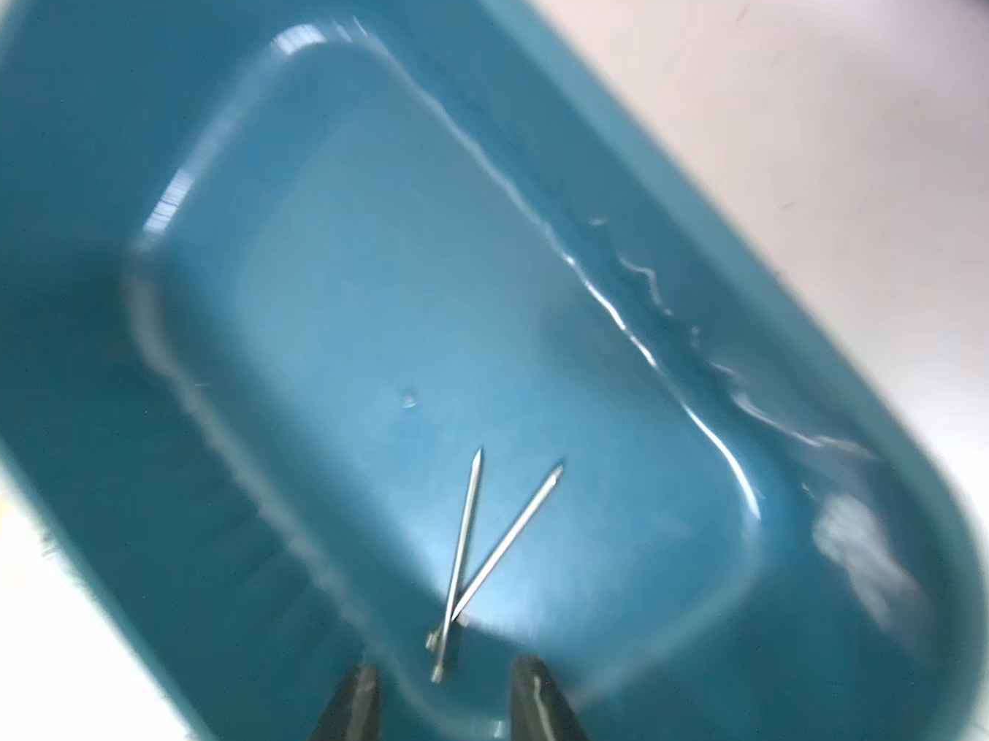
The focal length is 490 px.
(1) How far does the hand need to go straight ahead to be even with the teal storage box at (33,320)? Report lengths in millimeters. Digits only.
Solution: 87
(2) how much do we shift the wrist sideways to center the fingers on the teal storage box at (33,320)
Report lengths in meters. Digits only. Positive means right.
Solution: -0.130
